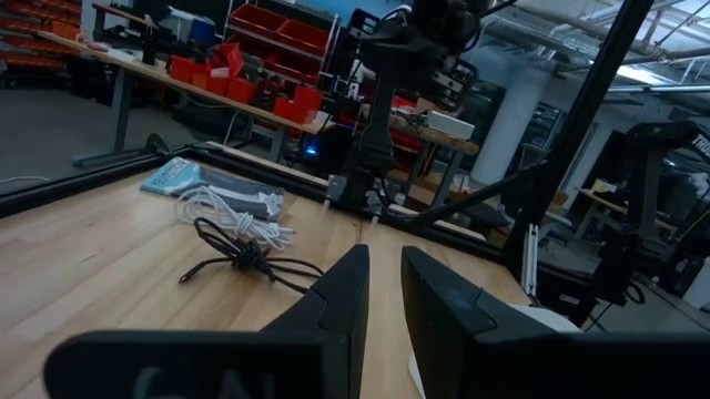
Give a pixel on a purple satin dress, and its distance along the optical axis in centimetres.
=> I don't see a purple satin dress.
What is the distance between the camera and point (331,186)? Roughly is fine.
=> Close to 82 cm.
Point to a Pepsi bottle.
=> I don't see any Pepsi bottle in this image.
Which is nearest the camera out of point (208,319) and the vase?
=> The camera can't see the vase from here.
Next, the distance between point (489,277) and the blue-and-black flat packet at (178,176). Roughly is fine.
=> It's about 62 cm.
